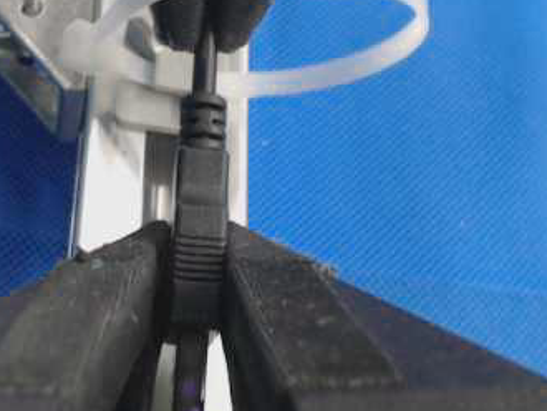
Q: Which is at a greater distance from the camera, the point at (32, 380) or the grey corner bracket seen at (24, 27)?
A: The grey corner bracket seen at (24, 27).
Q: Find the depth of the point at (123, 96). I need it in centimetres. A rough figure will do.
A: ~19 centimetres.
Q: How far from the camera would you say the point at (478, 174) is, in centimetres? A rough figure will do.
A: ~24 centimetres.
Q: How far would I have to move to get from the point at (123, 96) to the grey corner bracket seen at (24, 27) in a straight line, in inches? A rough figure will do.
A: ~1 inch.
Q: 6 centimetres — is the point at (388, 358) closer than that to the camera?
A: No.
